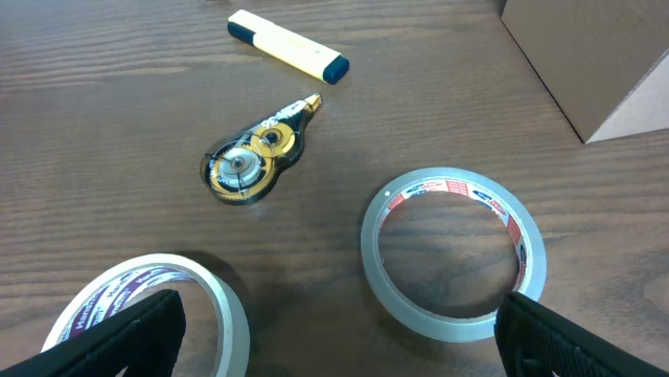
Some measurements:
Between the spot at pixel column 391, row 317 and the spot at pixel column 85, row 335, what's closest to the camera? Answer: the spot at pixel column 85, row 335
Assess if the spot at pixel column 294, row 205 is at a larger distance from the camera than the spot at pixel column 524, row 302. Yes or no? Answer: yes
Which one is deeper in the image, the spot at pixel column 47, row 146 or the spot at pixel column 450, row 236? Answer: the spot at pixel column 47, row 146
